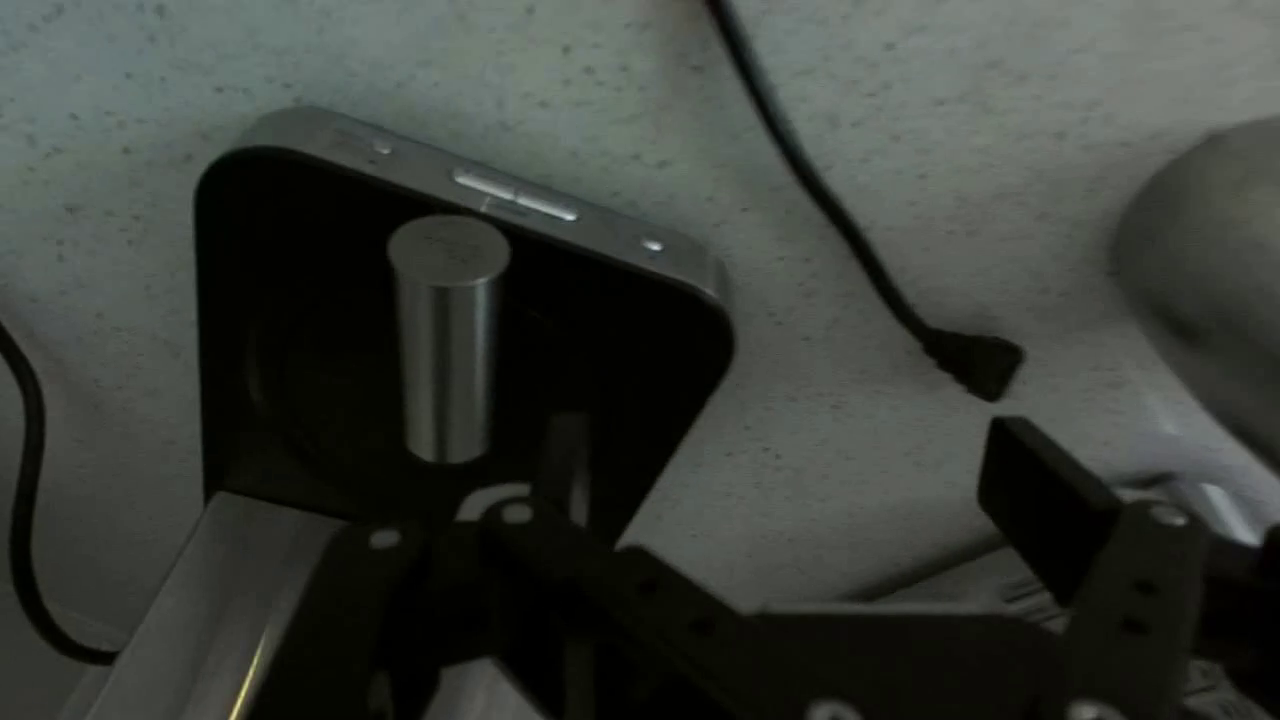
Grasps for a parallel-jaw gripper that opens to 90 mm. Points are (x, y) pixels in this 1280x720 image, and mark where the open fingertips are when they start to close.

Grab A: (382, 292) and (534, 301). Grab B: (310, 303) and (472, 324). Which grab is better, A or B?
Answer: A

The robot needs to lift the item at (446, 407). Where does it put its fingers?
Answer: [[378, 319], [535, 334]]

